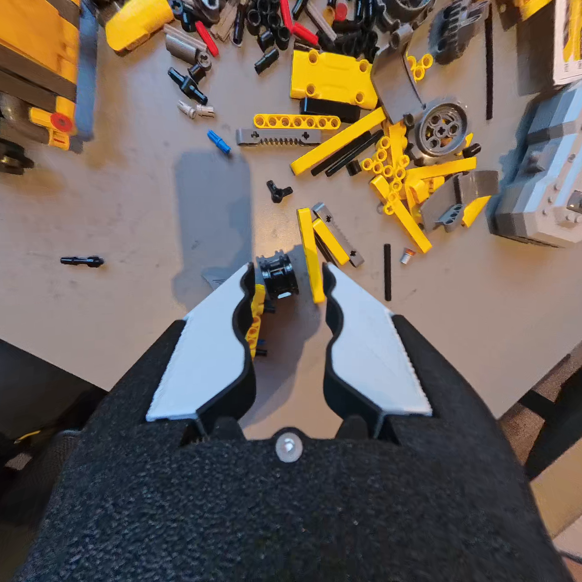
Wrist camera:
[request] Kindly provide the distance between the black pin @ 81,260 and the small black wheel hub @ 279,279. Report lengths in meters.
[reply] 0.130 meters.
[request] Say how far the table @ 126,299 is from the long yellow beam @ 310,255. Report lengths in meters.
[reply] 0.136 meters.
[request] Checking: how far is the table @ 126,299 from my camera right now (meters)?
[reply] 0.176 meters.
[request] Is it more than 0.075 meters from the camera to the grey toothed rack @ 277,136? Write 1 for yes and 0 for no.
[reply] 1
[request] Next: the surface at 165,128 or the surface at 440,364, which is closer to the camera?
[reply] The surface at 440,364.
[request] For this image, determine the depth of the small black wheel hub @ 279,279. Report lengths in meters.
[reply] 0.158 meters.
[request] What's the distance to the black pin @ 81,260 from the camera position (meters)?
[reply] 0.160 meters.
